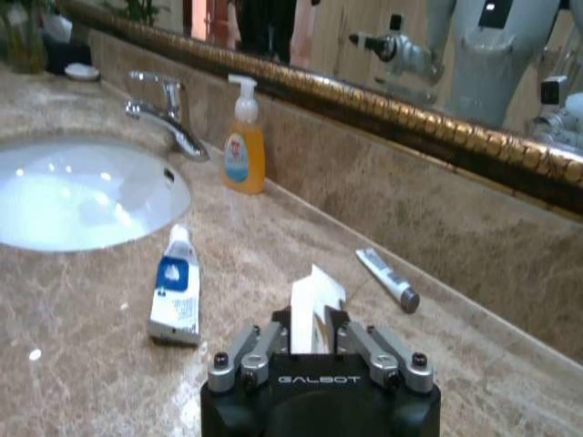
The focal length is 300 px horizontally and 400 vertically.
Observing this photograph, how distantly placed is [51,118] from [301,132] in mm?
637

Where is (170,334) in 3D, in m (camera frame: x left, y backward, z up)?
(0.120, -0.288, -0.080)

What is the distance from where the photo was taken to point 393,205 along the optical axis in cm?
47.9

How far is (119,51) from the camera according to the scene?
1.01 m

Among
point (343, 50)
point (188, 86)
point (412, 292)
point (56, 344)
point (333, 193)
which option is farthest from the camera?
point (343, 50)

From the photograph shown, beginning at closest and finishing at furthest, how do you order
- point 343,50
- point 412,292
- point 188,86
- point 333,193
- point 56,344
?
point 56,344 → point 412,292 → point 333,193 → point 188,86 → point 343,50

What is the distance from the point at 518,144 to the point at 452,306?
0.587ft

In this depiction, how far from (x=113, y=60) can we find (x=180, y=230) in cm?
93.8

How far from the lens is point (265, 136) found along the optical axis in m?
0.63

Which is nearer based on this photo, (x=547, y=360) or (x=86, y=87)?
(x=547, y=360)

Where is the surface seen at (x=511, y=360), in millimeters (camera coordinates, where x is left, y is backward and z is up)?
(-263, -355, -124)

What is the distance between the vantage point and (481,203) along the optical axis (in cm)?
40.5

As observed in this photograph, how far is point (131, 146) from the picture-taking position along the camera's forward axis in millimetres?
713

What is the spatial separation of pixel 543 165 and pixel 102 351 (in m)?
0.51

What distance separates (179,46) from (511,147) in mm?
765

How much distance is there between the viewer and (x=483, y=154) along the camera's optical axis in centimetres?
39.3

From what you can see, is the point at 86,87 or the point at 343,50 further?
the point at 343,50

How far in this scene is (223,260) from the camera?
1.346 ft

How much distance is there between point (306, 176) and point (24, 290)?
427 mm

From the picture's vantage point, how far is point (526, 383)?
33.2 centimetres

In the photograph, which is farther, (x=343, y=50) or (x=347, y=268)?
(x=343, y=50)

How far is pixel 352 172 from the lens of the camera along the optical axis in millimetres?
517

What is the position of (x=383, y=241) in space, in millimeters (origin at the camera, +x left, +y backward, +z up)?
(-150, -499, -21)
